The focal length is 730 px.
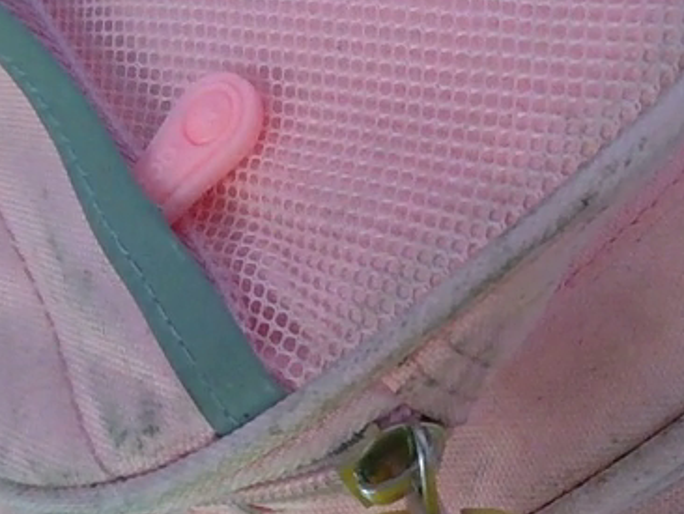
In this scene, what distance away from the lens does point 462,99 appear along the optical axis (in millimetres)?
90

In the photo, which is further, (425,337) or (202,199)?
(202,199)

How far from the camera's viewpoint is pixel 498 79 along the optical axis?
89mm

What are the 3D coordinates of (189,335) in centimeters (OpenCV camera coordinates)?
(-1.9, 1.0, 9.5)

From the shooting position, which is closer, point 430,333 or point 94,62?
point 430,333

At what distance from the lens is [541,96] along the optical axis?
8.6 cm

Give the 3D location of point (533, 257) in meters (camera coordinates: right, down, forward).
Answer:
(0.022, 0.000, 0.082)

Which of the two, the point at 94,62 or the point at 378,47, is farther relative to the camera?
the point at 94,62

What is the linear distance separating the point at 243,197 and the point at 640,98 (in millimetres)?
53

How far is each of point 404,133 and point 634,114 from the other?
0.092 ft

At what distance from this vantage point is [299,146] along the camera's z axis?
0.326 ft

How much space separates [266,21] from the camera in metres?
0.107

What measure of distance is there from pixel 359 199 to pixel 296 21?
2.9 cm

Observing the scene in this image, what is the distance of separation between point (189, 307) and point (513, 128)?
0.047 meters

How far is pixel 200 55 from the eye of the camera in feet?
0.360

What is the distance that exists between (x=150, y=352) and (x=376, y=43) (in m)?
0.050

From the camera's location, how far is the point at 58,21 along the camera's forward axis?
127mm

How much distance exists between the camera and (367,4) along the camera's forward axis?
0.098 metres

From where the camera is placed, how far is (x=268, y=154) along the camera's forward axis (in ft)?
0.333

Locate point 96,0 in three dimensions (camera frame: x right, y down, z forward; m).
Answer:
(-0.039, -0.042, 0.123)

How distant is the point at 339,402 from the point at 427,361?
11 mm
